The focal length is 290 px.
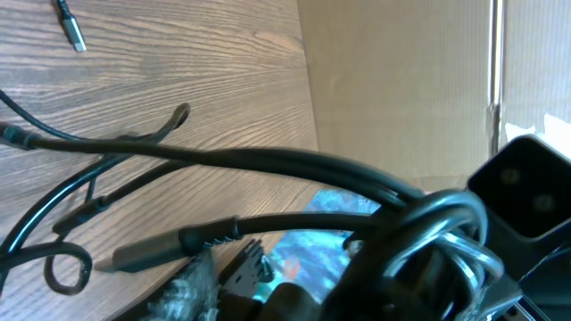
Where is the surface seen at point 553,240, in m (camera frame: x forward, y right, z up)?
(0.142, 0.132, -0.039)

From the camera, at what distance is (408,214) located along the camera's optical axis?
0.08m

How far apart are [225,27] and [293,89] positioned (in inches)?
10.77

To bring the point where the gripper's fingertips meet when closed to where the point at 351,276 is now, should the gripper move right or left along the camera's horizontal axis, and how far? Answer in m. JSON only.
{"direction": "right", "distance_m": 0.018}

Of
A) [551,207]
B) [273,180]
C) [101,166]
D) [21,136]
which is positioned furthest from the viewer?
[273,180]

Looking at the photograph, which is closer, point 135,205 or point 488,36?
point 135,205

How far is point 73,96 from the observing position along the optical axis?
27.2cm

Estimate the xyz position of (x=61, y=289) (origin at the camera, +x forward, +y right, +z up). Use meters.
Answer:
(0.257, -0.202, -0.115)

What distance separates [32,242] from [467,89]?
0.80 meters

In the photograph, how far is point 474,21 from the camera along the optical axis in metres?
0.62

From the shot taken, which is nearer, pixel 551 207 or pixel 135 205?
pixel 551 207

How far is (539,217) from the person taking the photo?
0.469 feet

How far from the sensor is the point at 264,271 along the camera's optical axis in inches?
20.78

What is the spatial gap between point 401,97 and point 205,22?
0.51 metres

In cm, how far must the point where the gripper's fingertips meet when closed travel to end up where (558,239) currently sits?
14.2

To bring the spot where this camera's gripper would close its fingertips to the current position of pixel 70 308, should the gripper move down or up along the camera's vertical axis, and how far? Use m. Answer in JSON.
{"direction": "down", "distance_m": 0.101}

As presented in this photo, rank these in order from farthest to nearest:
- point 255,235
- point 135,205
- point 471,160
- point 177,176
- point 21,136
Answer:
point 471,160, point 255,235, point 177,176, point 135,205, point 21,136

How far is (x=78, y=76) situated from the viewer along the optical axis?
0.906ft

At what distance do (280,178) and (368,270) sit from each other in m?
0.57

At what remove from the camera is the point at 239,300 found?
0.37 meters

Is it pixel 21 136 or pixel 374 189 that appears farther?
pixel 21 136

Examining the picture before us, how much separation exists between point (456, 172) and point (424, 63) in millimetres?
286

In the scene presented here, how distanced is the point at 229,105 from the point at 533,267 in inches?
16.98

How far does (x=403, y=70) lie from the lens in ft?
2.32

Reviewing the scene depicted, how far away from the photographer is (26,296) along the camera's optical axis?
236 millimetres

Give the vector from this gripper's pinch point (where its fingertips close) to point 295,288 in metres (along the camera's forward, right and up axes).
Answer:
(0.262, 0.012, -0.124)

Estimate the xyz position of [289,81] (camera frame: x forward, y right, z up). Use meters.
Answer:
(0.697, 0.007, 0.191)
